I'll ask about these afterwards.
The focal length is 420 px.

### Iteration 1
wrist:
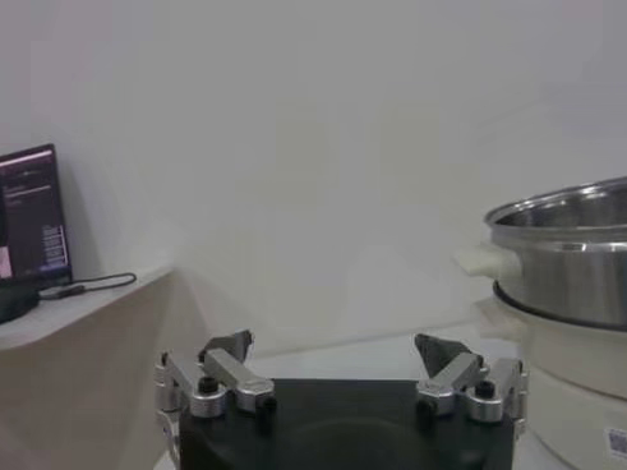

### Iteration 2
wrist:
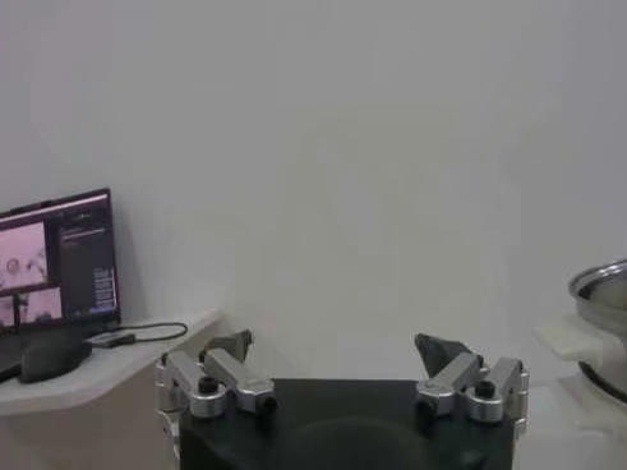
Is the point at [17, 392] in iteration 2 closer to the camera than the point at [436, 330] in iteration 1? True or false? True
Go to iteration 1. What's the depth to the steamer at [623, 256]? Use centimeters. 27.5 centimetres
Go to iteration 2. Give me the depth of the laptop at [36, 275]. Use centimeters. 81.7 centimetres
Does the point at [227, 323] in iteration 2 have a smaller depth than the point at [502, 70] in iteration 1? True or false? False
